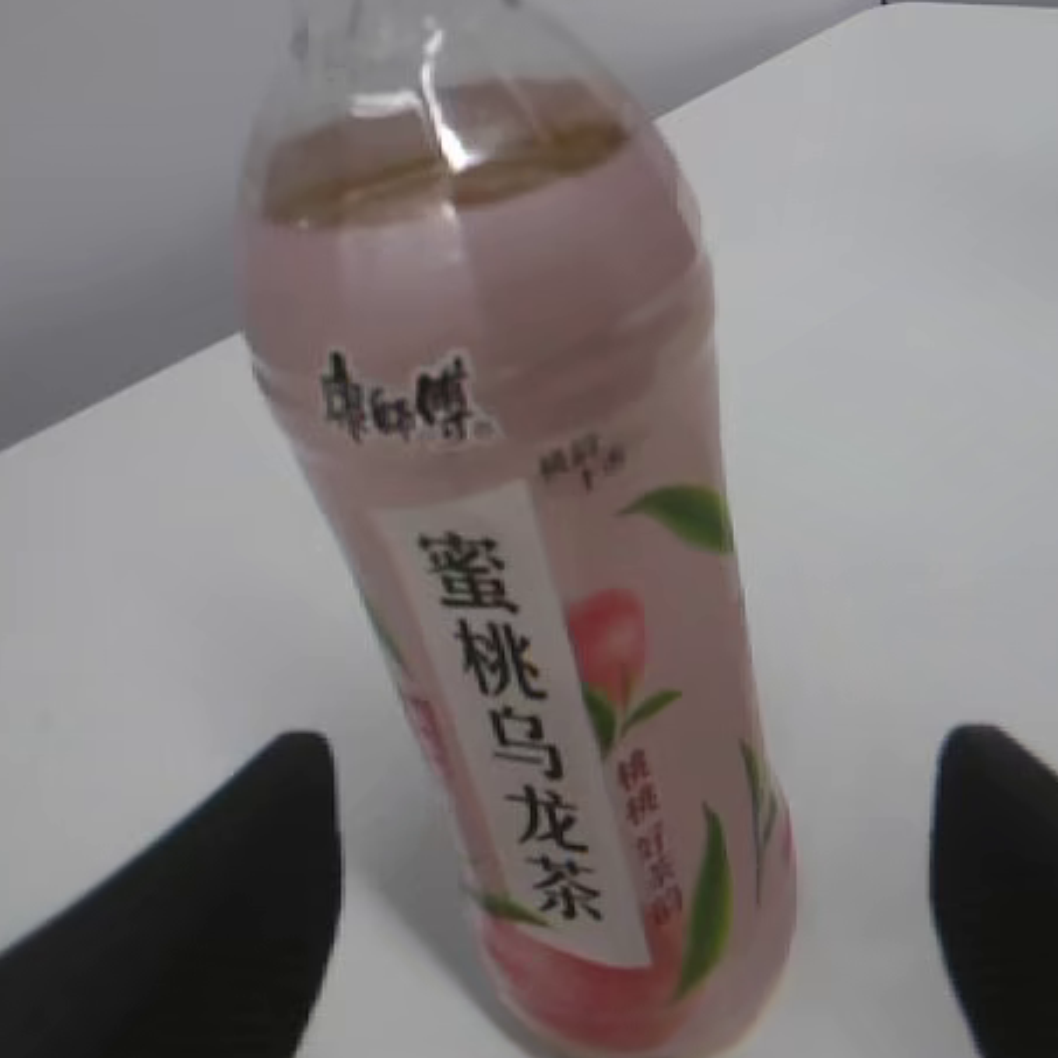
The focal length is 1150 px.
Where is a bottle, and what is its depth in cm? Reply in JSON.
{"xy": [479, 279], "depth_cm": 13.0}
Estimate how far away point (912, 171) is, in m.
0.535
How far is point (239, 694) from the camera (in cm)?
32.4
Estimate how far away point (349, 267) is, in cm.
13.1
